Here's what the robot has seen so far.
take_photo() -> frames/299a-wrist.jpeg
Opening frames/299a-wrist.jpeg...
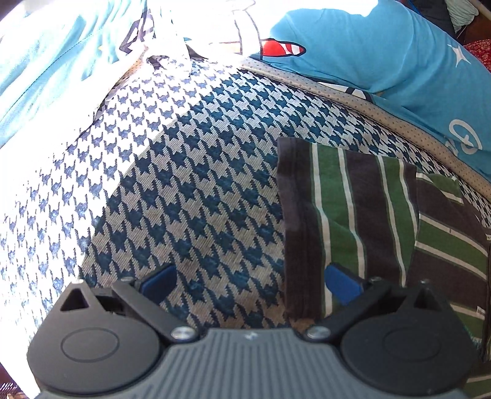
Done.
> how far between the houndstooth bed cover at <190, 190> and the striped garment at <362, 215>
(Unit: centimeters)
Approx. 15.3 centimetres
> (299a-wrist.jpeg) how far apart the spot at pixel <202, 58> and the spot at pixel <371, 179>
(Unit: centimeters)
Approx. 29.8 centimetres
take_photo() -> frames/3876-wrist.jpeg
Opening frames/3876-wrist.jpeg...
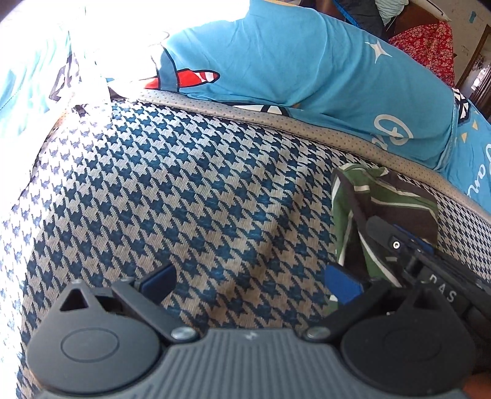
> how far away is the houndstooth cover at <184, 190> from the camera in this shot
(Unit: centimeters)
Approx. 22.4 centimetres
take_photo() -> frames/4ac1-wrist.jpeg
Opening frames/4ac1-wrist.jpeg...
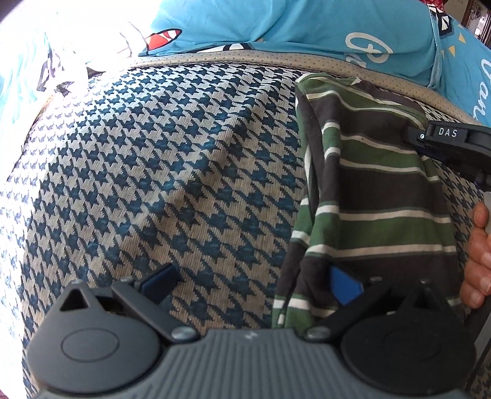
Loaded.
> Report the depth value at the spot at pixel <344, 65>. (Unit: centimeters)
Approx. 26.0 centimetres
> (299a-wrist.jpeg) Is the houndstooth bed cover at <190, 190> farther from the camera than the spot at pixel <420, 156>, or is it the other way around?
The spot at pixel <420, 156>
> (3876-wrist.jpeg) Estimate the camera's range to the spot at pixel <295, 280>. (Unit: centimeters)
Approx. 20.2 centimetres
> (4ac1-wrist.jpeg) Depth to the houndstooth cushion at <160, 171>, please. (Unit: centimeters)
Approx. 18.7 centimetres
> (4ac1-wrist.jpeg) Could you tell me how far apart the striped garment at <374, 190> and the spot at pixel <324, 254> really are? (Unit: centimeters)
Approx. 7.3 centimetres
